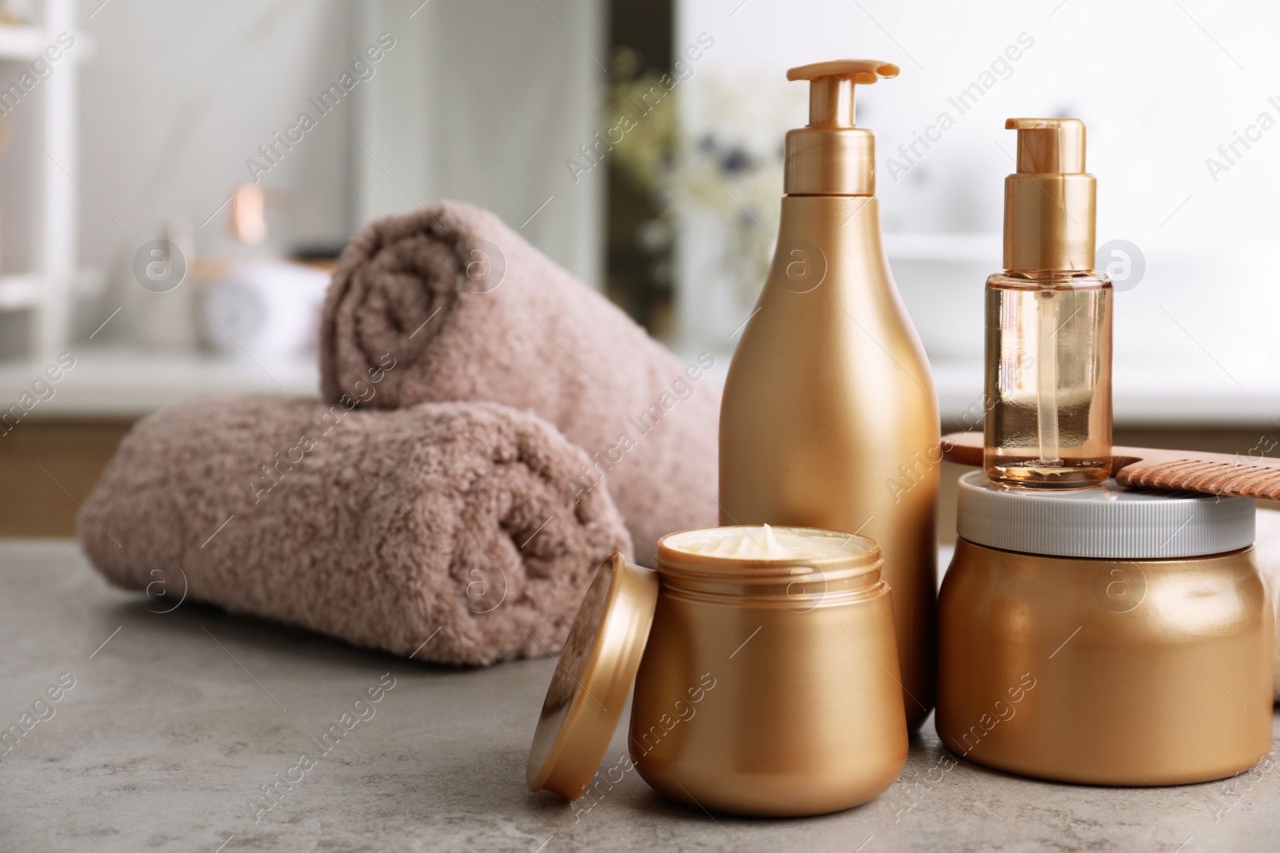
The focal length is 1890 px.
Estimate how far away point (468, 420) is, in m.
0.705
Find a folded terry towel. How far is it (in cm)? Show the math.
Pixel: (358, 520)
Opposite edges: (94, 494), (627, 552)
Apparent size = sqrt((627 - 94)^2 + (552 - 494)^2) = 536 px
Physical size ≈ 20.4 cm
Distance = focal length * physical size / apparent size = 1890 * 20.4 / 536 = 71.9 cm
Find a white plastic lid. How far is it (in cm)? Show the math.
Pixel: (1102, 522)
Opposite edges: (957, 514), (1254, 530)
Apparent size = sqrt((1254 - 957)^2 + (530 - 514)^2) = 297 px
Physical size ≈ 9.0 cm
Distance = focal length * physical size / apparent size = 1890 * 9.0 / 297 = 57.3 cm
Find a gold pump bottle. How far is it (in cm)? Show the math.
Pixel: (838, 377)
Opposite edges: (806, 65), (909, 725)
Apparent size = sqrt((909 - 806)^2 + (725 - 65)^2) = 668 px
Physical size ≈ 21.3 cm
Distance = focal length * physical size / apparent size = 1890 * 21.3 / 668 = 60.3 cm
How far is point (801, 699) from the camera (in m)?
0.543
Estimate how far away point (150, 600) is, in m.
0.833
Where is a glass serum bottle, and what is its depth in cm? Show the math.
Pixel: (1049, 321)
Opposite edges: (1049, 119), (1049, 488)
Apparent size = 488 - 119 = 369 px
Physical size ≈ 11.5 cm
Distance = focal length * physical size / apparent size = 1890 * 11.5 / 369 = 58.9 cm
